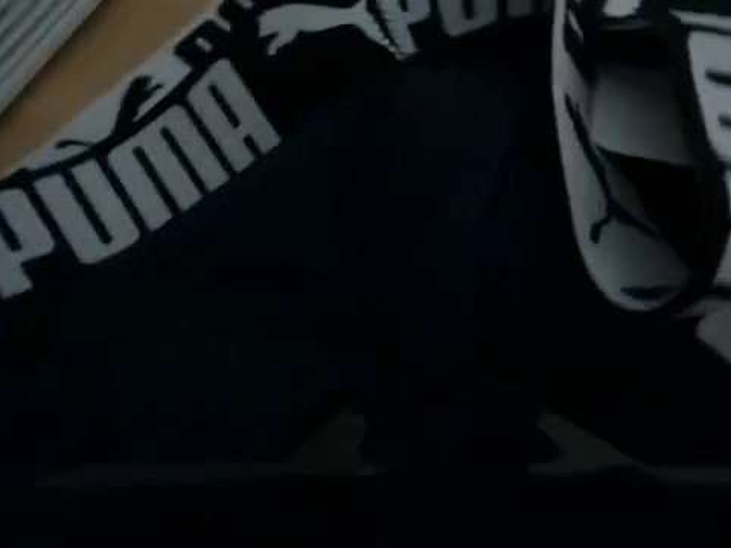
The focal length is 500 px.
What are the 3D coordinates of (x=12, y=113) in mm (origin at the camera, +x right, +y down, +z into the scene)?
(-97, -44, 137)

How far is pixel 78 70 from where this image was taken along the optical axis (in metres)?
0.141

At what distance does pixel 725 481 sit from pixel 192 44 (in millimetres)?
151

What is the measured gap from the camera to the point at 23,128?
13.6cm

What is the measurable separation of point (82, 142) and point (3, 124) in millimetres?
24

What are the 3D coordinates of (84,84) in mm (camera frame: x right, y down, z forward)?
(-79, -53, 140)

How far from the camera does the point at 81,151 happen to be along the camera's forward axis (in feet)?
0.437

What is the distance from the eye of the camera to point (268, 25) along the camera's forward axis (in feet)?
0.465

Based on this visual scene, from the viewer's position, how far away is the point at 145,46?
143mm

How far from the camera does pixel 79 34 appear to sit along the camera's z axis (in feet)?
0.469

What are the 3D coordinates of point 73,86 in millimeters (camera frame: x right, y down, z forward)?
(-82, -53, 140)

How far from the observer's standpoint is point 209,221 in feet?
0.449

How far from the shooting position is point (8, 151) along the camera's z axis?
0.135 meters

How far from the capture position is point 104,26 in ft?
0.472
